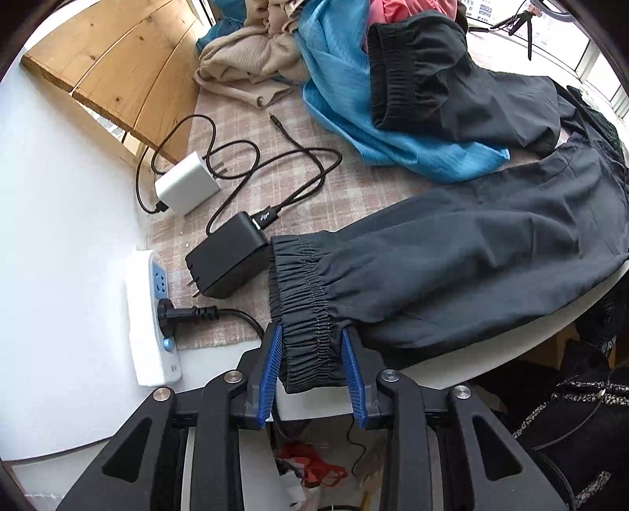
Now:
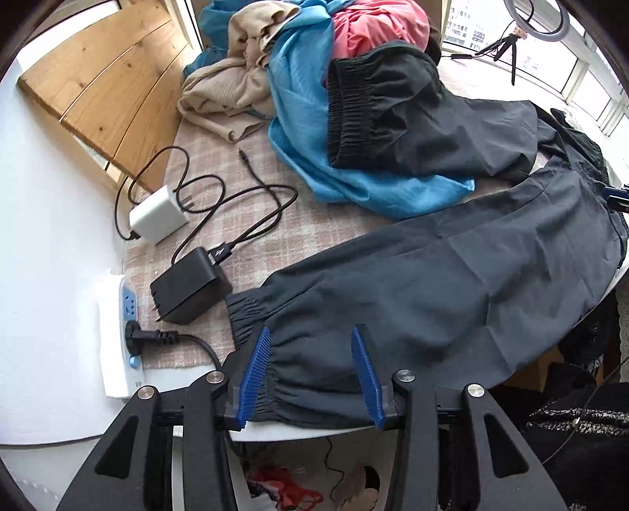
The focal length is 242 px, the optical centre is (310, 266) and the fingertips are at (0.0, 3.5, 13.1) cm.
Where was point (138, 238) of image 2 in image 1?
[164, 210]
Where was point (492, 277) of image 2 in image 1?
[530, 243]
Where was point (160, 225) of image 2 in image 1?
[189, 194]
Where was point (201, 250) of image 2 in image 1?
[244, 215]
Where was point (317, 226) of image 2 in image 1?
[363, 189]
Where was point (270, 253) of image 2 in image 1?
[316, 217]
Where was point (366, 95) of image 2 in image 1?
[408, 60]
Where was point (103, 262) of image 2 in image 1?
[128, 239]
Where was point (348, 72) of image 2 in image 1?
[389, 37]
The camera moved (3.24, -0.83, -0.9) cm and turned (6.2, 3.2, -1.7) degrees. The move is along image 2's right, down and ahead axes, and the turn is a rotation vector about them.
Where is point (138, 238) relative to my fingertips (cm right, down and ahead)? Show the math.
Match in image 1: (164, 210)
Lens distortion: too large to triangulate
Depth by eye ≈ 22.7 cm
Right of the camera ≈ -20.0 cm
Down from the camera ≈ -3.3 cm
Offset = (right, down, depth) − fingertips = (-20.0, -3.3, 22.7) − (0.0, 3.5, 13.1) = (-20.0, -6.8, 9.6) cm
Would the fingertips close on that exact spot? no
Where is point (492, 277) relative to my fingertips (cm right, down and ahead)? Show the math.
Match in image 1: (530, 243)
Lens distortion: too large to triangulate
Depth by eye ≈ 18.3 cm
Right of the camera ≈ 17.4 cm
Down from the camera ≈ 1.0 cm
Offset = (right, down, depth) − fingertips = (17.4, 1.0, 18.3) − (0.0, 3.5, 13.1) = (17.4, -2.5, 5.2) cm
Would the fingertips close on that exact spot? no
